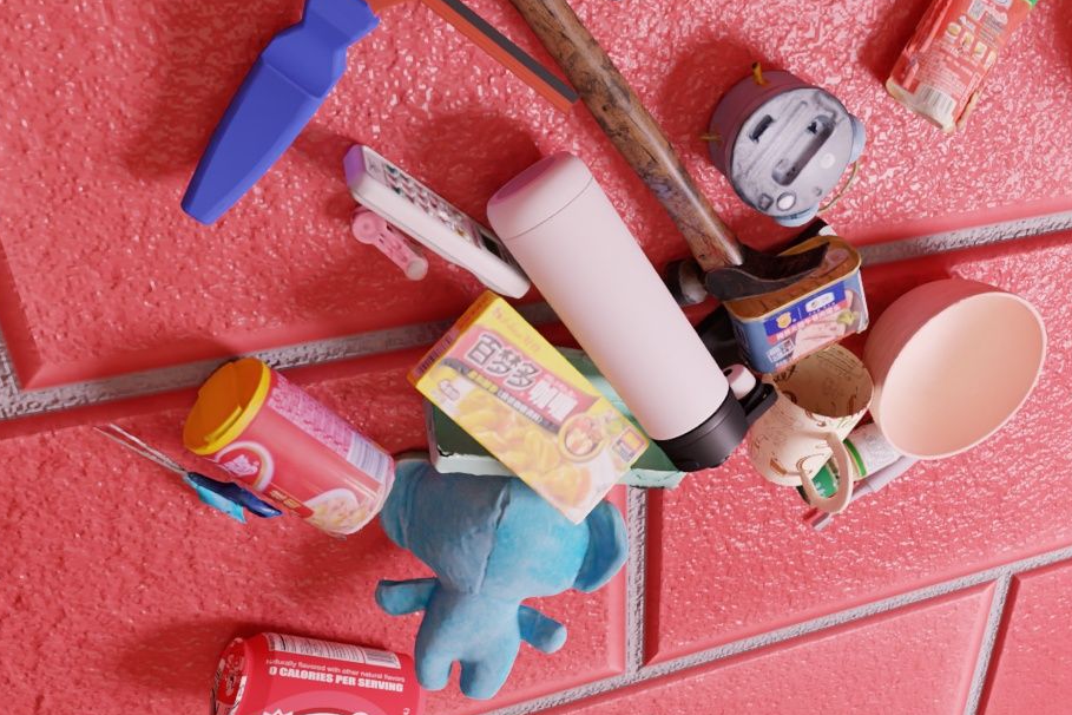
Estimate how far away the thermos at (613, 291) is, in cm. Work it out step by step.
Opposite edges: (514, 177), (736, 449)
True size across the line of sight ≈ 22.8 cm
Size in pixels = √((736 − 514)² + (449 − 177)²) = 351 px
Focal length ≈ 1080 px
Depth = focal length × true size / size in pixels = 1080 × 22.8 / 351 = 70.2 cm
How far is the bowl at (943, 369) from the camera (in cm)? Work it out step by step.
Opposite edges: (861, 357), (1044, 357)
True size across the line of sight ≈ 14.3 cm
Size in pixels = 1044 − 861 = 183 px
Depth = focal length × true size / size in pixels = 1080 × 14.3 / 183 = 84.4 cm
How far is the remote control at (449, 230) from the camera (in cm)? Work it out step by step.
Opposite edges: (344, 161), (530, 289)
True size across the line of sight ≈ 13.7 cm
Size in pixels = √((530 − 344)² + (289 − 161)²) = 226 px
Depth = focal length × true size / size in pixels = 1080 × 13.7 / 226 = 65.5 cm
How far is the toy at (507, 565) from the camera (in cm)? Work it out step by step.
Opposite edges: (381, 525), (625, 525)
True size across the line of sight ≈ 17.5 cm
Size in pixels = 625 − 381 = 244 px
Depth = focal length × true size / size in pixels = 1080 × 17.5 / 244 = 77.5 cm
